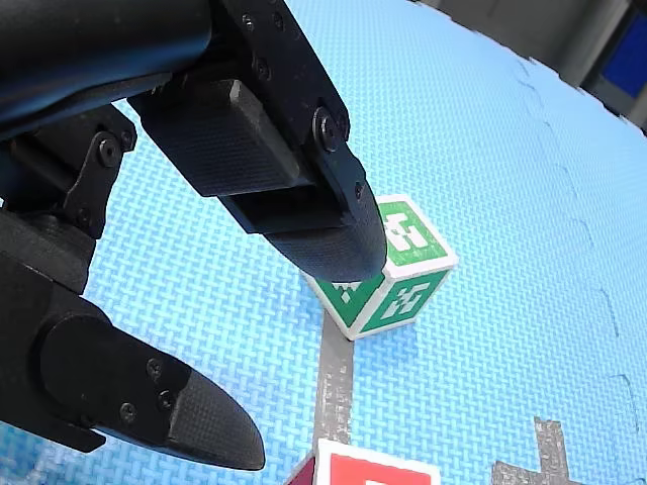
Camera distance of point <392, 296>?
~0.21 meters
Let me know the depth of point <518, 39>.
~2.22 meters
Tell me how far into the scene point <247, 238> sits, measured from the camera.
~0.24 meters
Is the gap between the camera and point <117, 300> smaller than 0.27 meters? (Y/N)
Y
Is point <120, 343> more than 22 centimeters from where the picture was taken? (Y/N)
N
